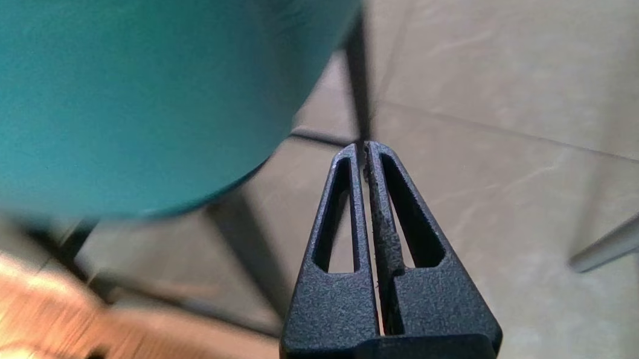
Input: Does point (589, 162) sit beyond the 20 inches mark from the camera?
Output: Yes.
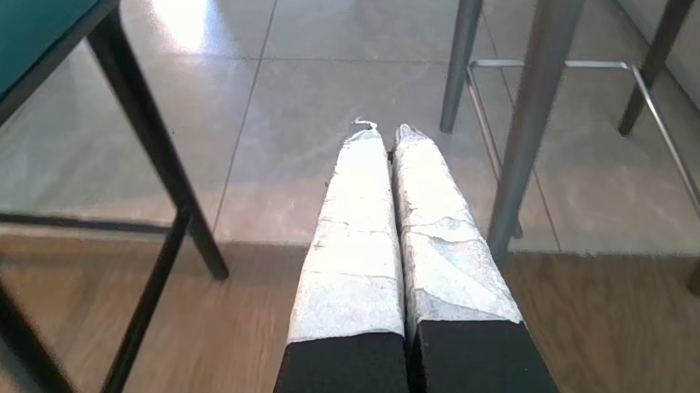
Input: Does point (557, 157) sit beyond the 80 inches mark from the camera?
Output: No.
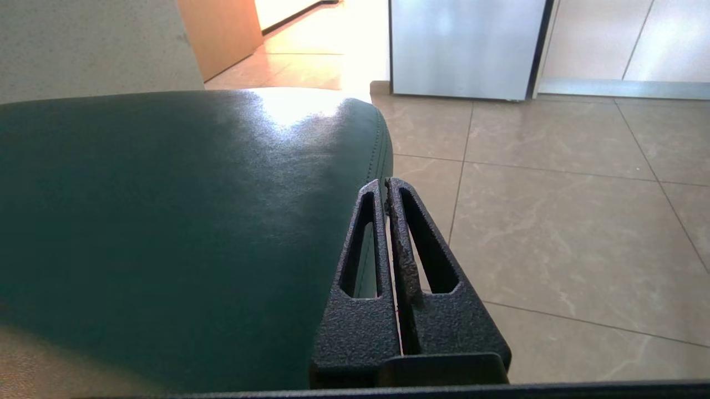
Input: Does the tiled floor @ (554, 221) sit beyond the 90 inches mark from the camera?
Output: No.
